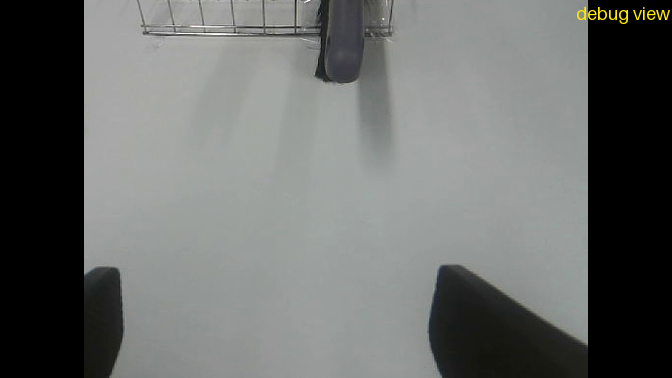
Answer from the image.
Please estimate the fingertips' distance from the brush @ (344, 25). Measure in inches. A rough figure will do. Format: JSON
{"result_in": 11}
